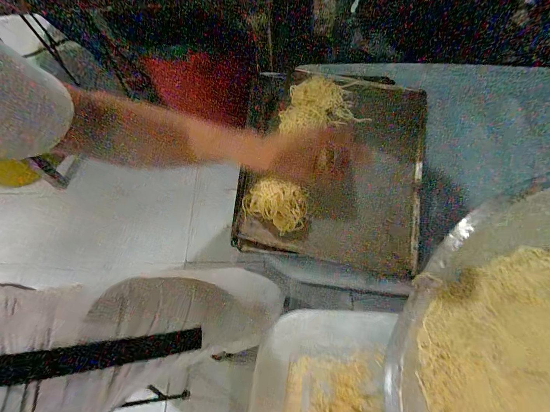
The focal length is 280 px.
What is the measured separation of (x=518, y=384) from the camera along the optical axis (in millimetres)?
431

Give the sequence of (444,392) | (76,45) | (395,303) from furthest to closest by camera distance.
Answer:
(395,303), (444,392), (76,45)

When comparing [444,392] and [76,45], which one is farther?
[444,392]

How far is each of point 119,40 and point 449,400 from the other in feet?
2.182

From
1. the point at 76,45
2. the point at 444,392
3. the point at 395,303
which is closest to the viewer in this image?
the point at 76,45

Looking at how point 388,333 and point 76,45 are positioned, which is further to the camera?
point 388,333

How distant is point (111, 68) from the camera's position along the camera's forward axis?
1.225 feet

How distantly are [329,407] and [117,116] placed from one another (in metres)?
0.562

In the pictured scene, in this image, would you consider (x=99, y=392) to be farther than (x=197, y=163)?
No

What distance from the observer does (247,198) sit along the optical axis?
0.549 m

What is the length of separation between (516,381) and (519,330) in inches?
2.98

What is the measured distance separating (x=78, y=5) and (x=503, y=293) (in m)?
0.727

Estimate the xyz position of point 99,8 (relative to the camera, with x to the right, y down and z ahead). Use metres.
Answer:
(-0.193, -0.218, 0.312)

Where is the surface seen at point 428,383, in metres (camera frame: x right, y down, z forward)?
(0.228, 0.265, 0.423)

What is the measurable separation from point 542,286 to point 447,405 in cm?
25.8

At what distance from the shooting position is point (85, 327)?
1.440 ft

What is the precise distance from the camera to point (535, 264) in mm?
487

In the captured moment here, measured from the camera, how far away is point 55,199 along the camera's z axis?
44.6cm

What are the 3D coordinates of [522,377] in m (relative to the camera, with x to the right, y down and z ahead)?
(0.377, 0.262, 0.433)

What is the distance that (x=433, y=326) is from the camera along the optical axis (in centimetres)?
44.7

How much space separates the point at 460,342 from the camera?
44.1 cm

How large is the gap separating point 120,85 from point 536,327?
73.2 cm

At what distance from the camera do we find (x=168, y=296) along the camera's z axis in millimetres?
495
